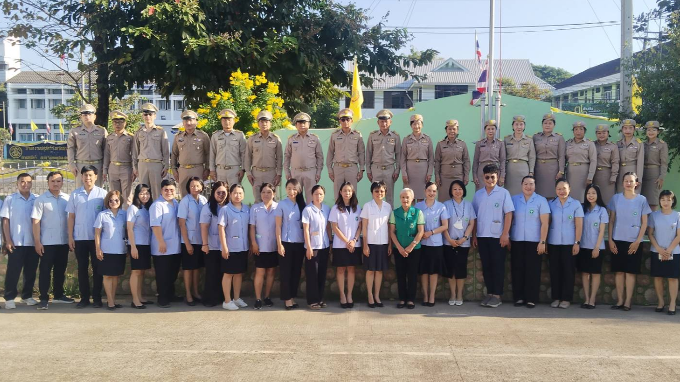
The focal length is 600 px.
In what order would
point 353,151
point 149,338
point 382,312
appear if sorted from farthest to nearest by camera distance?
point 353,151, point 382,312, point 149,338

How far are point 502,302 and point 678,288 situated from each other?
2.22 meters

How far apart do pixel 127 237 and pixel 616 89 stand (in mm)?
40064

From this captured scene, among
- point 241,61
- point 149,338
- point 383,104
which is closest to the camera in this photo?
point 149,338

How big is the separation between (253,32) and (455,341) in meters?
10.3

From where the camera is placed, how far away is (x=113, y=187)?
8940 millimetres

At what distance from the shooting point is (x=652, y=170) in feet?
29.4

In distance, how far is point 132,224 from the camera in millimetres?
7096

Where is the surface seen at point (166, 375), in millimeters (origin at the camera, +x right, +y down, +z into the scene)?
(-1385, 1478, 4768)

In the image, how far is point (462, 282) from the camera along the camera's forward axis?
737 centimetres

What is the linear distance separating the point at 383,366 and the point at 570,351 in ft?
5.82

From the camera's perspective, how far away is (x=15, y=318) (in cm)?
668

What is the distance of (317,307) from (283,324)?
0.83 m

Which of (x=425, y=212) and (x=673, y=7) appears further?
(x=673, y=7)

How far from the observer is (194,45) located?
482 inches

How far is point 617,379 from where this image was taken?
15.3 ft

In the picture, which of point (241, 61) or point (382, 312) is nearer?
point (382, 312)

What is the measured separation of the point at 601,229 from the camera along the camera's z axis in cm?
712

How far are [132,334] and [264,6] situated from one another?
398 inches

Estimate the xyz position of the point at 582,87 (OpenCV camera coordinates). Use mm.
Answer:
(19198, -8196, 46907)

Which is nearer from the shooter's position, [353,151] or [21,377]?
[21,377]

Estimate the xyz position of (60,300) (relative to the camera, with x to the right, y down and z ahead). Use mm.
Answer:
(-3542, 1392, 7581)

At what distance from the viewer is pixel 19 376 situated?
4773mm
